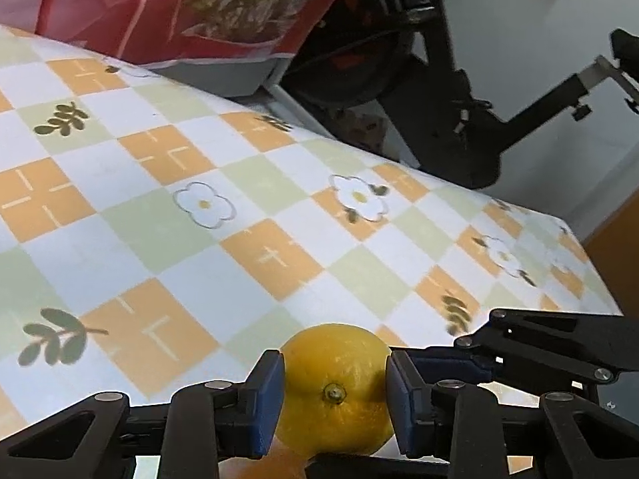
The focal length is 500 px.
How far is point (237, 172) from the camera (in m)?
0.37
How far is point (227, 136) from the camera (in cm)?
39.3
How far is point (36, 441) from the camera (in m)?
0.07
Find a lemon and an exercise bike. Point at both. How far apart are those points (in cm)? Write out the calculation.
Lemon: pixel (336, 365), depth: about 15.6 cm
Exercise bike: pixel (359, 57), depth: about 132.3 cm
Gap in the image plane: about 56.6 cm
Depth gap = 132.3 - 15.6 = 116.7 cm
Straight-line distance = sqrt(gap in the image plane^2 + depth gap^2) = sqrt(56.6^2 + 116.7^2) = 129.7 cm
